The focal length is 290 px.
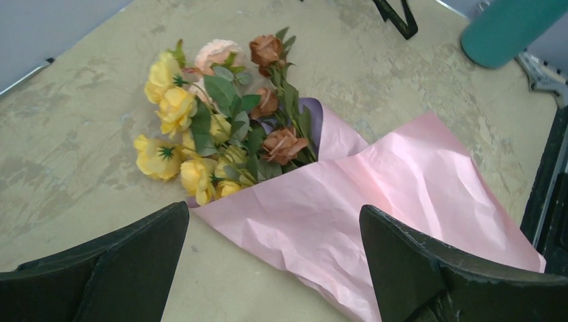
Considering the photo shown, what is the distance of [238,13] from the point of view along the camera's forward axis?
491 millimetres

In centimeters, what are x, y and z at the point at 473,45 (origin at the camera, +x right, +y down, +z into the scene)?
(33.3, -20.8, 51.4)

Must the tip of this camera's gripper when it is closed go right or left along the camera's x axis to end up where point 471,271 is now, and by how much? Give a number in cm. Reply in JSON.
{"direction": "right", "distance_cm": 5.1}

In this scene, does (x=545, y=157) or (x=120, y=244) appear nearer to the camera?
(x=120, y=244)

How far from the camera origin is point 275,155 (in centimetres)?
33.7

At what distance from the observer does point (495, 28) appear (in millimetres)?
473

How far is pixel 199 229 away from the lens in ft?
1.192

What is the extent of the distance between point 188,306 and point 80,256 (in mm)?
296

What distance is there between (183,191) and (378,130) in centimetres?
30.0

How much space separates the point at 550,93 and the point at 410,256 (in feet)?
2.123

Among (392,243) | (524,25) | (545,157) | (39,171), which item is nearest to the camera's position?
(392,243)

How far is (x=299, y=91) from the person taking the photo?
0.454 metres

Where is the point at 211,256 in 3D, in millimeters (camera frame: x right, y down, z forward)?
(-93, 116, 355)

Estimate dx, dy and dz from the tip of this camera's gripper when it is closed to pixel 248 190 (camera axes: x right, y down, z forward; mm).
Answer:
(-35, 7, 168)

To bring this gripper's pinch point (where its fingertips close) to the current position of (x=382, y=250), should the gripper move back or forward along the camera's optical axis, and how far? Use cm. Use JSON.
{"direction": "back", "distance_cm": 3.5}

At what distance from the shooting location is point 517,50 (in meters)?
0.488

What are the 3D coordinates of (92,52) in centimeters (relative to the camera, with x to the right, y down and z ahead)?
(-29.0, -16.3, 42.6)

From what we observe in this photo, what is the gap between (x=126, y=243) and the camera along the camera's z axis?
0.092 m

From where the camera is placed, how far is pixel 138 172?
1.231 ft

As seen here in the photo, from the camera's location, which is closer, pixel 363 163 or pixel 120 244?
pixel 120 244

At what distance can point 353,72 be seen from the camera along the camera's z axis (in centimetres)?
48.3

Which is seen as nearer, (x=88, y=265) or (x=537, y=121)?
(x=88, y=265)

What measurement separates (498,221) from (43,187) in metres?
0.519

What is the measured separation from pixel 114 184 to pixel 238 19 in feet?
1.061

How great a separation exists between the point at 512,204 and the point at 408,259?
1.536 feet

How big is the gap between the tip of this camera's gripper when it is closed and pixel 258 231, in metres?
0.199

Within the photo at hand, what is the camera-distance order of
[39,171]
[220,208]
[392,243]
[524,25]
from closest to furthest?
[392,243] < [220,208] < [39,171] < [524,25]
